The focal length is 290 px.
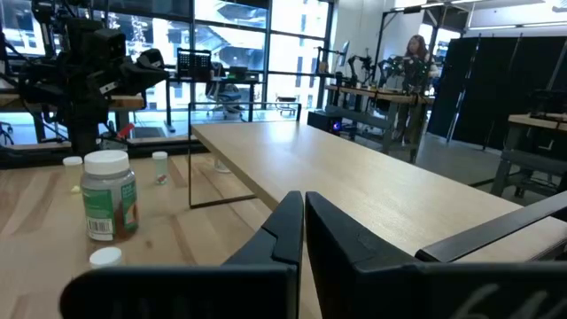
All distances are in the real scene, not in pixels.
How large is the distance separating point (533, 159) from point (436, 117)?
2.41 metres

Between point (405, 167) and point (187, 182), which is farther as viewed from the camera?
point (187, 182)

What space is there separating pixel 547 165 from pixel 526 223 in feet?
8.99

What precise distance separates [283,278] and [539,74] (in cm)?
487.4

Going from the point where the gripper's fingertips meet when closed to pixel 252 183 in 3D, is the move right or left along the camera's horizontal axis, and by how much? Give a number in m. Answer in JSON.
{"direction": "left", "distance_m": 0.036}

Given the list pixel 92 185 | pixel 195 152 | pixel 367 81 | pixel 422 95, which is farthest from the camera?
pixel 367 81

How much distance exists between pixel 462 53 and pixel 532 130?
2.25 metres

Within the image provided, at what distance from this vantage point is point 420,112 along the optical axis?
10.906ft

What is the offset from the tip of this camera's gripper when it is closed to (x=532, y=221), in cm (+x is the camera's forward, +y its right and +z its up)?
(9.1, 16.6, -2.6)

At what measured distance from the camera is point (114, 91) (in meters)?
0.52

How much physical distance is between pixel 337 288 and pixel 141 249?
374 millimetres

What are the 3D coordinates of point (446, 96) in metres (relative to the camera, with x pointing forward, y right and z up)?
(4.367, 2.512, 0.947)

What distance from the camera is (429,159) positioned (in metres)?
3.64

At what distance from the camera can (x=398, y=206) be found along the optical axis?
0.23 metres

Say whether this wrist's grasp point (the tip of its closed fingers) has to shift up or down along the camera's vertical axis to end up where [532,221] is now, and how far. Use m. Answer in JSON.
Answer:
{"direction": "down", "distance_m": 0.027}

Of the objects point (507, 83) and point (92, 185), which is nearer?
point (92, 185)

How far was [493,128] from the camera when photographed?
12.905ft

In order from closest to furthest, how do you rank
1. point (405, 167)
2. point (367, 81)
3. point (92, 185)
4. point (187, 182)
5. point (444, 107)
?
1. point (405, 167)
2. point (92, 185)
3. point (187, 182)
4. point (367, 81)
5. point (444, 107)

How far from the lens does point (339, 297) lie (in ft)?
0.22

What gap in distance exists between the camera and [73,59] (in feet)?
1.72

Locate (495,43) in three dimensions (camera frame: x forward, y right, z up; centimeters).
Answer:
(384.8, 289.6, 154.5)

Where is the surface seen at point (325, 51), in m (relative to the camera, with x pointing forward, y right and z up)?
(4.457, 0.681, 1.648)

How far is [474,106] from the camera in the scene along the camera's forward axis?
4.09m

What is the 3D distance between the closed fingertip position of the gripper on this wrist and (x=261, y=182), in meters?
0.14

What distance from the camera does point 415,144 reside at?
3.42 metres

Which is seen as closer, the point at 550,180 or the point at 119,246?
the point at 119,246

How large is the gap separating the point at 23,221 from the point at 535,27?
5.12 metres
